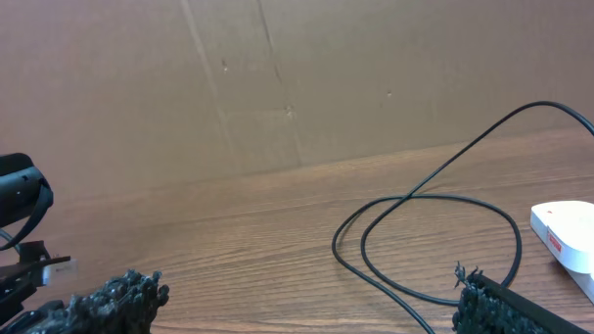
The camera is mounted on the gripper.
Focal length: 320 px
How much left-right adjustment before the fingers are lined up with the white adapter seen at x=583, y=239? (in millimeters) 231 right
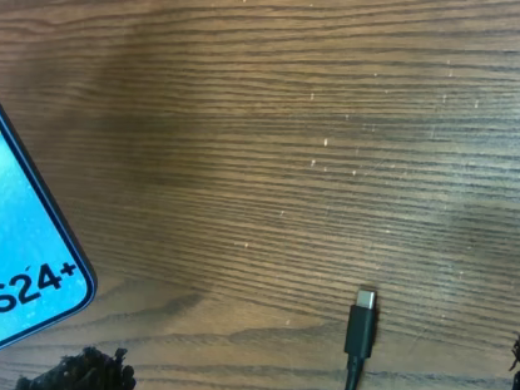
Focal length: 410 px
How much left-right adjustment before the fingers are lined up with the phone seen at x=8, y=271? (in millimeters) 93 left
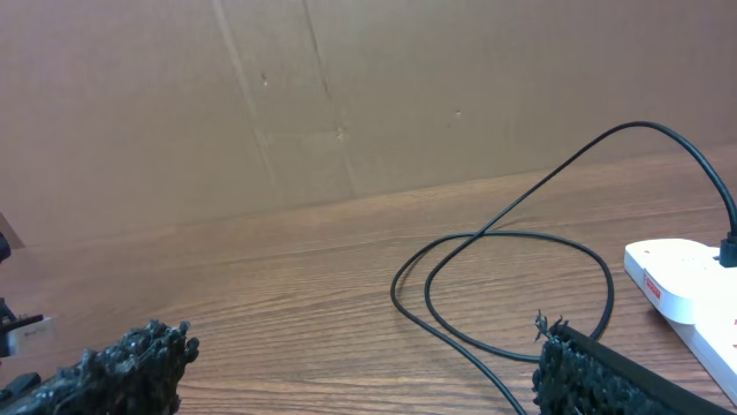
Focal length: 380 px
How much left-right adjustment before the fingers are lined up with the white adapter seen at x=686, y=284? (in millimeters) 231 right
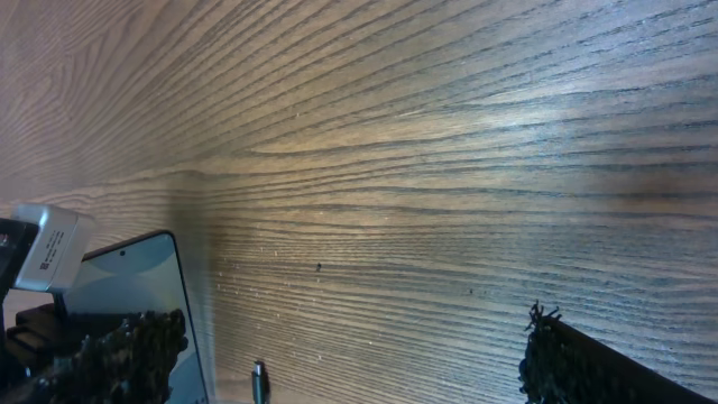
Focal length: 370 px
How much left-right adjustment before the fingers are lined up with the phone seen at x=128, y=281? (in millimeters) 142 left
